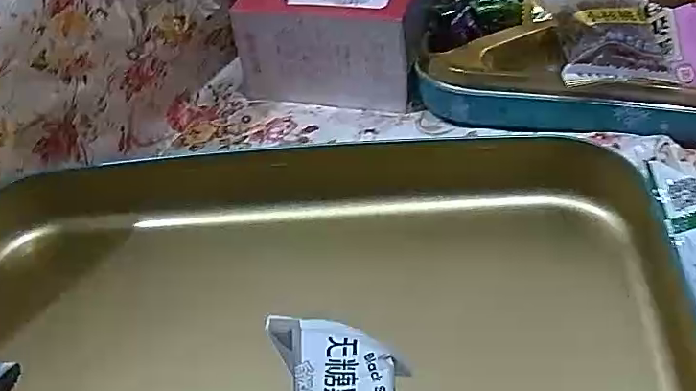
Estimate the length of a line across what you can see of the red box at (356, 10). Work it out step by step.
True span ≈ 10.7 cm
Edges: (237, 0), (427, 17)
Apparent span = sqrt((427 - 237)^2 + (17 - 0)^2) = 191 px
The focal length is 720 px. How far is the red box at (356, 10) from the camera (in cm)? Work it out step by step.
Depth = focal length * true span / apparent span = 720 * 10.7 / 191 = 40.3 cm
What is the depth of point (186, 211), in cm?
33.9
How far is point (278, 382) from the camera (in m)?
0.264
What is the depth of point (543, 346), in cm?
26.0
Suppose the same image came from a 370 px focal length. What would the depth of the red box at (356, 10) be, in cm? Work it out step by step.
Depth = focal length * true span / apparent span = 370 * 10.7 / 191 = 20.7 cm
